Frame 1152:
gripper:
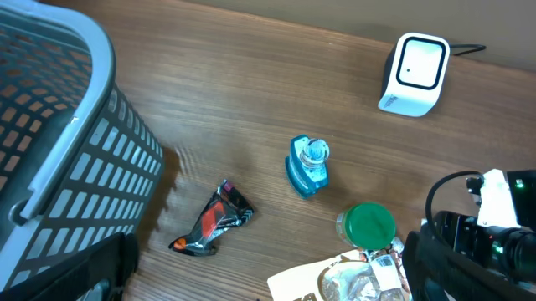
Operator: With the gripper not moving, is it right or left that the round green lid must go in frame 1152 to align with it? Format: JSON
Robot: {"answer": "left"}
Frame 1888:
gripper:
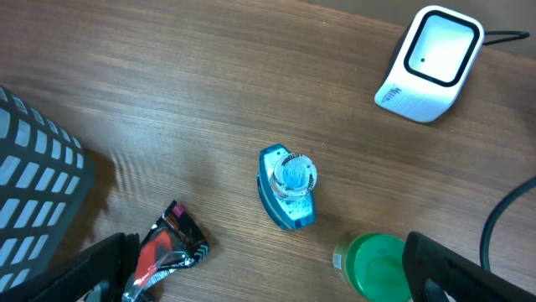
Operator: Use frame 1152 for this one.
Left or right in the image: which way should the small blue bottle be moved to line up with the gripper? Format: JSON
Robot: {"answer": "left"}
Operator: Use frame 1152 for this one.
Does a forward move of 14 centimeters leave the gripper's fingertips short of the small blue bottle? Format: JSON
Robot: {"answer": true}
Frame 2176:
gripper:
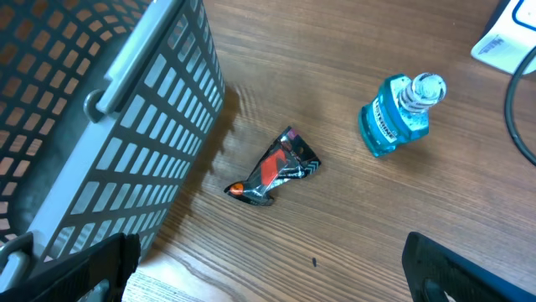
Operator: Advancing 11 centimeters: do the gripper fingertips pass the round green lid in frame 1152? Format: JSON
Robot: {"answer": false}
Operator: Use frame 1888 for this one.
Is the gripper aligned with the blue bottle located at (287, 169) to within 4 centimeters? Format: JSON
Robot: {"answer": true}
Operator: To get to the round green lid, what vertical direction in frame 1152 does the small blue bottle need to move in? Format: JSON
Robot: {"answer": "down"}
